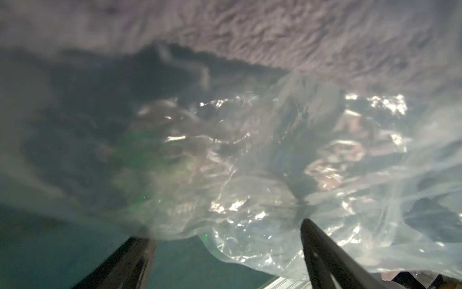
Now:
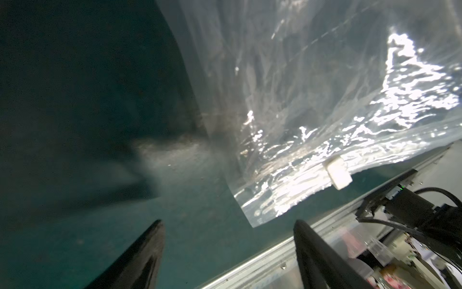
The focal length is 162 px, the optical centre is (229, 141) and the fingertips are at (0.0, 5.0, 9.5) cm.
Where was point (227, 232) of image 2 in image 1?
[210, 274]
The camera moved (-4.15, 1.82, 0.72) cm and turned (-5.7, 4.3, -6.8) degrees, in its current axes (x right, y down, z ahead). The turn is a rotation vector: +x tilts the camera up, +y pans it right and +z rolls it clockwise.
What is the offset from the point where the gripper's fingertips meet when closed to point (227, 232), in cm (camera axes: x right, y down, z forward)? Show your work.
In image 1: (210, 274)
Lens distortion: small
Corrected for the turn = (210, 274) rotated by (5.7, -4.3, 6.8) degrees = (185, 247)
Disparity in x = 185 − 227 = -42 px
Pixels from centre = 185 − 229 = -44 px
Depth = (focal length × move right − pixels from centre × move ahead) / disparity = (162 × (-4.15) − (-44) × 0.72) / (-42) = (-672.3 − (-31.68)) / (-42) = -640.62 / (-42) = 15.3 cm
Right of the camera ≈ -0.2 cm
Down from the camera ≈ 8.1 cm
Offset = (right, down, depth) − fingertips = (-0.2, 8.1, 15.3) − (0.0, 5.0, 9.5) = (-0.2, 3.1, 5.8) cm
Would the fingertips close on that exact spot? no
